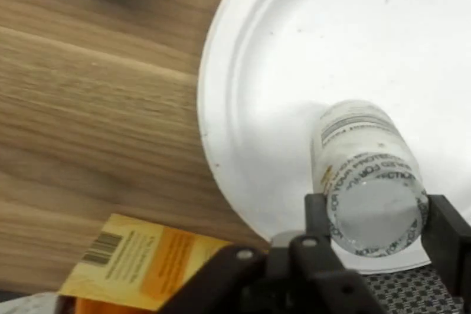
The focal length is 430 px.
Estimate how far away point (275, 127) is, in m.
0.26
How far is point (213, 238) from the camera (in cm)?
28.2
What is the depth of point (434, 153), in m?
0.28
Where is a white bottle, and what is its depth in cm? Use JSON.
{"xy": [365, 170], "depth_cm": 15.9}
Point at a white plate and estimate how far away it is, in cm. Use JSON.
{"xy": [428, 31], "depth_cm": 25.1}
